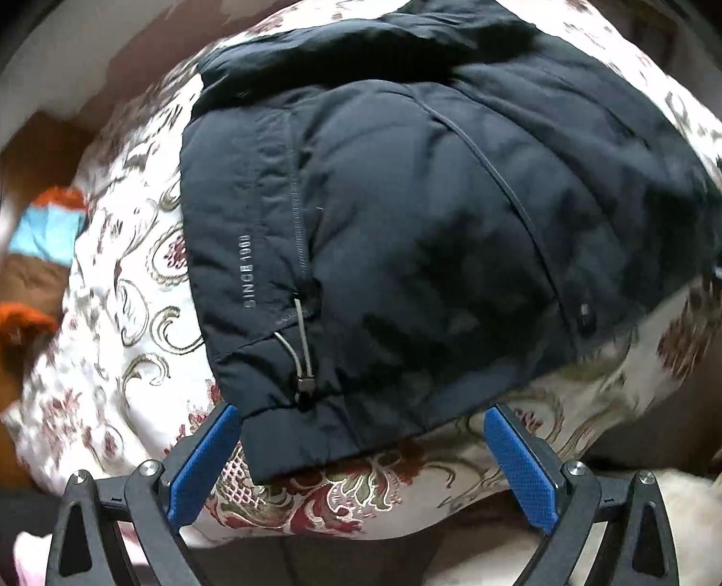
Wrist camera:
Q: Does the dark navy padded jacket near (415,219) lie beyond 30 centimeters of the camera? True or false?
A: false
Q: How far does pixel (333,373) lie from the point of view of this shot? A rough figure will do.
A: 17 centimeters
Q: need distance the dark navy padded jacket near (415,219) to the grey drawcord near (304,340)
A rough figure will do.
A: 10 centimeters
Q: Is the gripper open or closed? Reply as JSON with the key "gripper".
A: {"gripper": "open"}
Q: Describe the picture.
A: A dark padded jacket lies on a white cloth with a red and beige floral pattern, with two blue-padded gripper fingers in front of it.
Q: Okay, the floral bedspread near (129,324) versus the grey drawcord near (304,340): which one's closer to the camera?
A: the grey drawcord
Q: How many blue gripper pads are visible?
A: There are two blue gripper pads visible.
